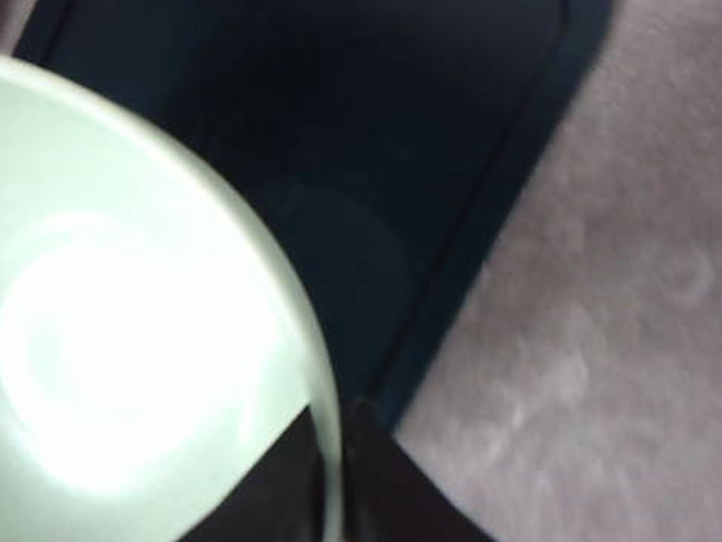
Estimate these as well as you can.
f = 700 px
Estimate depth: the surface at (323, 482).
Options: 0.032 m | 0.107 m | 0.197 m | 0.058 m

0.107 m

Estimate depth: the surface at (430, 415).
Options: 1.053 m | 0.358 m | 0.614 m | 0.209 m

0.209 m

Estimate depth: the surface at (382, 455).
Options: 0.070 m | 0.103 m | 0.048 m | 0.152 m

0.103 m

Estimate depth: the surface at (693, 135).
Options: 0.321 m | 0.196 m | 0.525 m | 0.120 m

0.196 m

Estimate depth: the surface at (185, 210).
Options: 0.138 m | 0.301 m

0.138 m

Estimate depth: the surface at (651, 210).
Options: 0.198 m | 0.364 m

0.198 m

